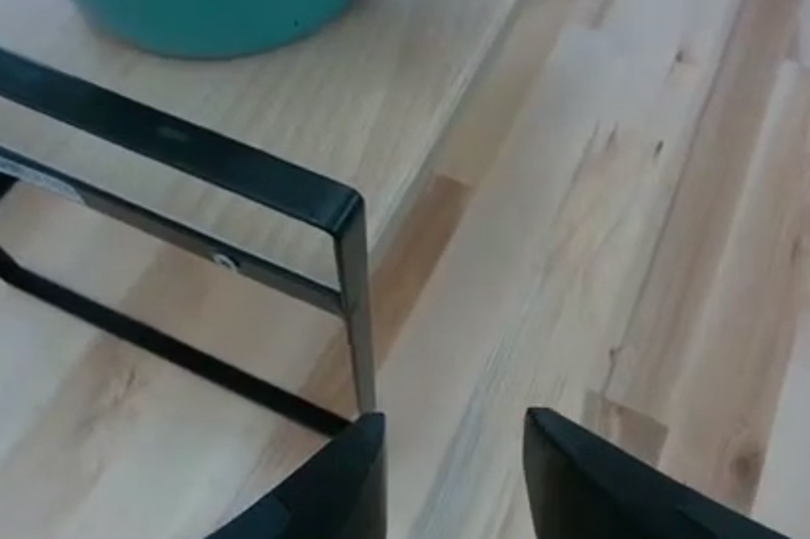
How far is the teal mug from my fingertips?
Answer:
Around 13.2 cm, I'd say.
